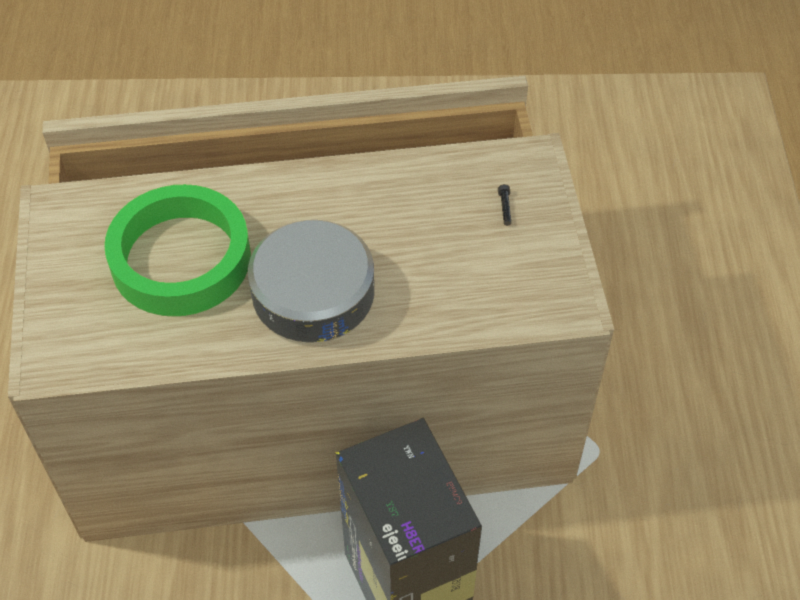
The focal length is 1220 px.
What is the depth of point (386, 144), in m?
1.004
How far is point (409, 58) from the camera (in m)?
2.643
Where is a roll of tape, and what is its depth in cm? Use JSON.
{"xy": [164, 210], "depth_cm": 87.9}
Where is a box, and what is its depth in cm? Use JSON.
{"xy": [407, 518], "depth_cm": 80.6}
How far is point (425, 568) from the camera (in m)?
0.818
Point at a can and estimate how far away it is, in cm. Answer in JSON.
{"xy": [311, 281], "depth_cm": 81.4}
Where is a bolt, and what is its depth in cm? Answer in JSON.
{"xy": [505, 203], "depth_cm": 88.8}
